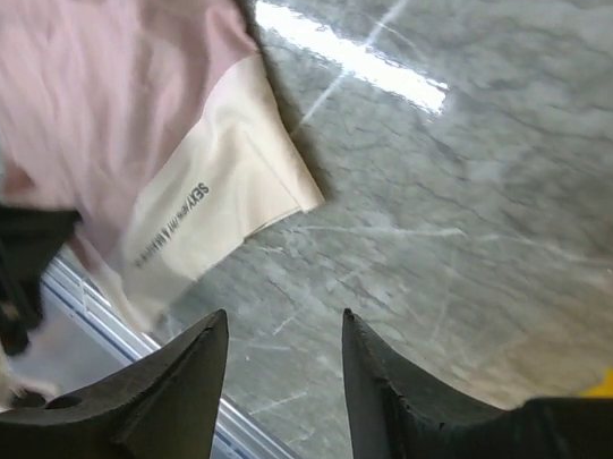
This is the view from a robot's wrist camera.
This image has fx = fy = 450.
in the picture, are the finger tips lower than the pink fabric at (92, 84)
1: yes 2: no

1: yes

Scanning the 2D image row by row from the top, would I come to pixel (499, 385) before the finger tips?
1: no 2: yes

1: no

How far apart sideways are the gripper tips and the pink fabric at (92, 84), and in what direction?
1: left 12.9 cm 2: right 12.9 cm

1: left 12.9 cm

